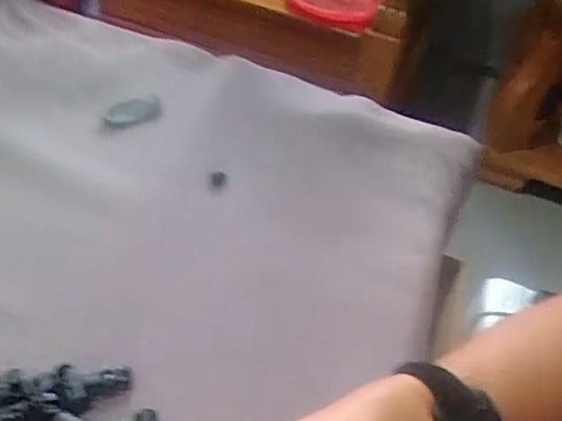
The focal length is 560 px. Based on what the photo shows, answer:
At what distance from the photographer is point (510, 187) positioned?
1462mm

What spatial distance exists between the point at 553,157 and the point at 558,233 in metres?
0.201

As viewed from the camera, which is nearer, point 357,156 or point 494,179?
point 357,156

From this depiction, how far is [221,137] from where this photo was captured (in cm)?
52.9

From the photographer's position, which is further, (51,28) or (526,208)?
(526,208)

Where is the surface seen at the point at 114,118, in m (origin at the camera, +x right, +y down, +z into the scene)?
(-0.156, -0.087, 0.523)

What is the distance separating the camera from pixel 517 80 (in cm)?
122.1

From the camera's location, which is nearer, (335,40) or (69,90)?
(69,90)

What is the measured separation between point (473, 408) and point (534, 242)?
4.380ft

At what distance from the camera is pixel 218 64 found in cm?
62.1

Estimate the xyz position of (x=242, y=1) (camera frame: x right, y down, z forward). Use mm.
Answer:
(-98, -536, 1420)

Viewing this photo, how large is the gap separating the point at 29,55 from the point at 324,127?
30.8 cm

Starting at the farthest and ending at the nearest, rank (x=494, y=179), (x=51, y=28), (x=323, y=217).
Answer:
(x=494, y=179)
(x=51, y=28)
(x=323, y=217)

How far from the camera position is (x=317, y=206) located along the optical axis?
45.2 centimetres

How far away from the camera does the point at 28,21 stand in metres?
0.631

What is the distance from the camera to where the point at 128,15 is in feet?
5.047

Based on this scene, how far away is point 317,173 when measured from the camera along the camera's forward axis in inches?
18.82

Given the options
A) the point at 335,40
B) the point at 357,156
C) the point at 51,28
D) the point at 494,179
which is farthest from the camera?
the point at 494,179

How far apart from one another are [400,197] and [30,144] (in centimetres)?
30.8

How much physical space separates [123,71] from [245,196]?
0.779 ft

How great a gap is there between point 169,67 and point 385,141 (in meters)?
0.259

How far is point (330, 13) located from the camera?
52.78 inches

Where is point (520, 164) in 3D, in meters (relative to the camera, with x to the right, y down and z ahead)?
(0.625, -0.121, 1.445)
